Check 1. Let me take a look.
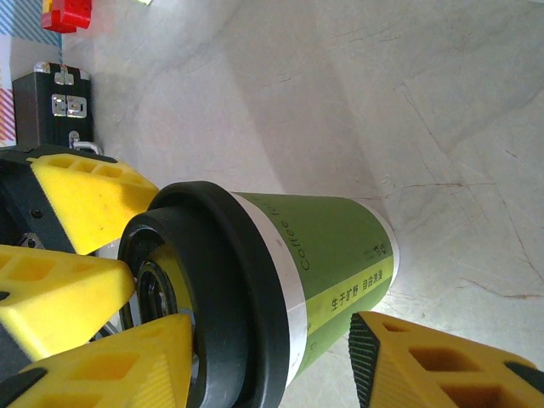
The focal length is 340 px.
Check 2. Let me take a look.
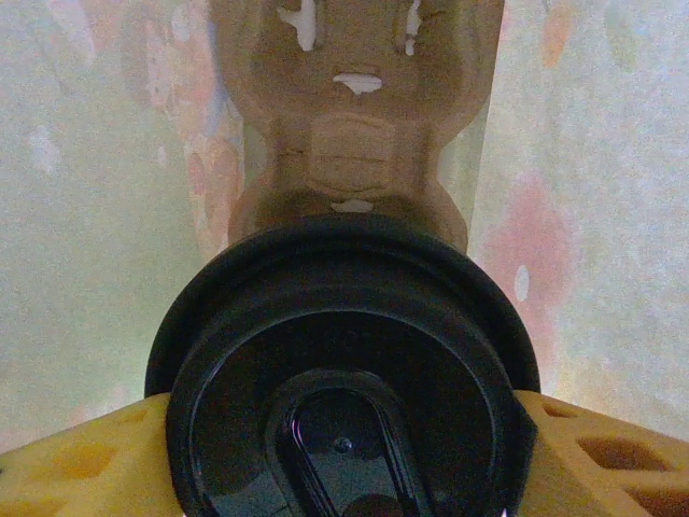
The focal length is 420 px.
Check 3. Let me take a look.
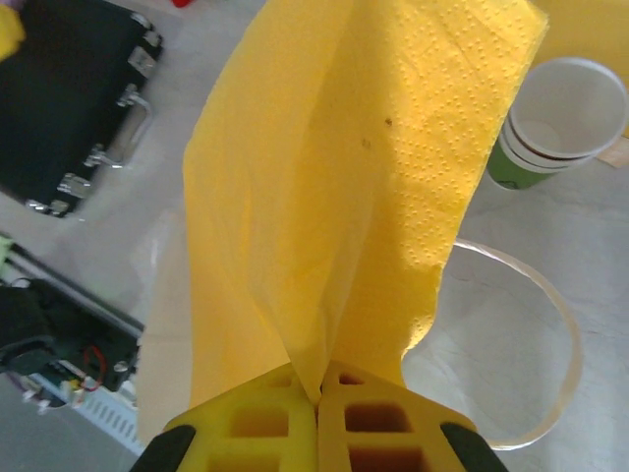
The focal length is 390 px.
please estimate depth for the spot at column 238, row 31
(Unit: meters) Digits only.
0.552
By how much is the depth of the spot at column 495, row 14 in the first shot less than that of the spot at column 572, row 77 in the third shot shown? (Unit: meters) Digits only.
0.180
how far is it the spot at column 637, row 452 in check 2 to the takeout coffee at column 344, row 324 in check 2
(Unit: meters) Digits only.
0.053
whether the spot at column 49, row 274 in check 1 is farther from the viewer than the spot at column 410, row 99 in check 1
No
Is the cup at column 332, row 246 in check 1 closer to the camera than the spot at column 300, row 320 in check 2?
No
